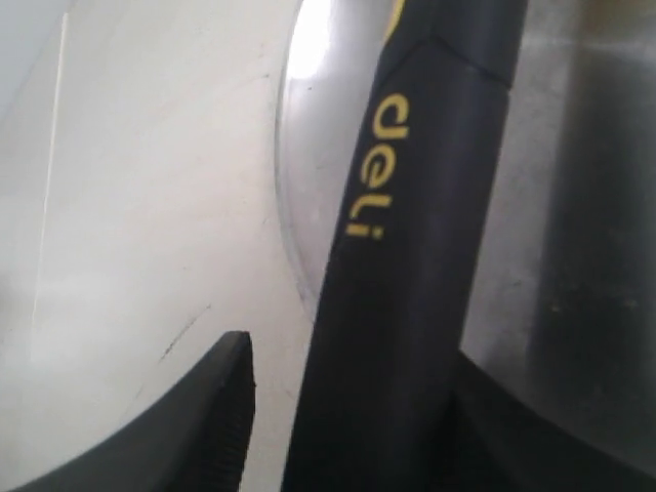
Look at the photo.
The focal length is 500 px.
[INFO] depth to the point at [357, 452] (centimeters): 8.1
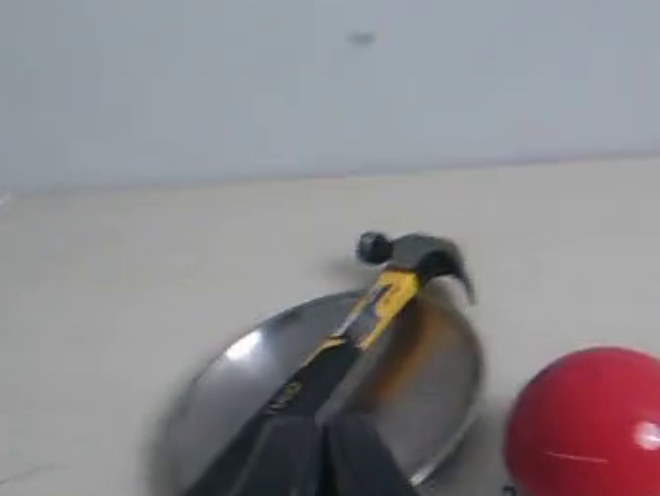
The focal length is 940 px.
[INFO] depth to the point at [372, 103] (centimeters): 76.7
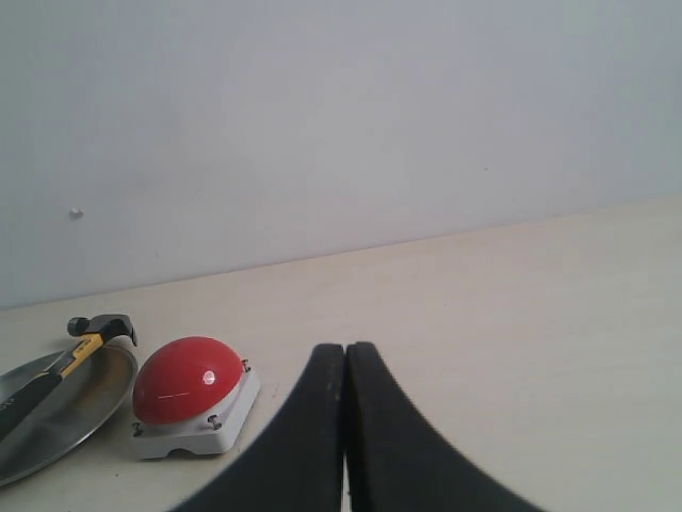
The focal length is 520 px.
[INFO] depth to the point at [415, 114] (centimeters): 62.0
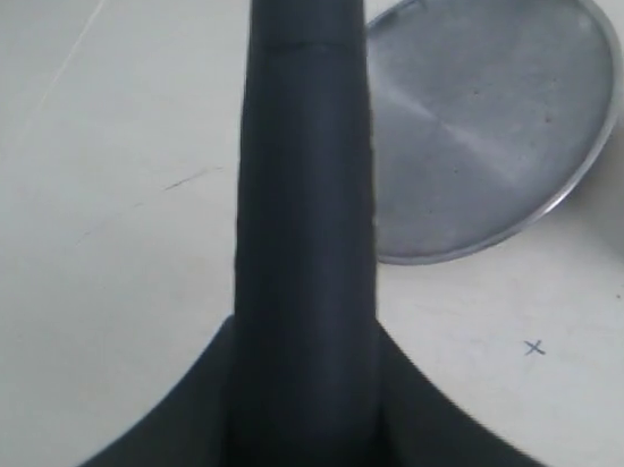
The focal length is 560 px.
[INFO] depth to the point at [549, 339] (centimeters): 27.2
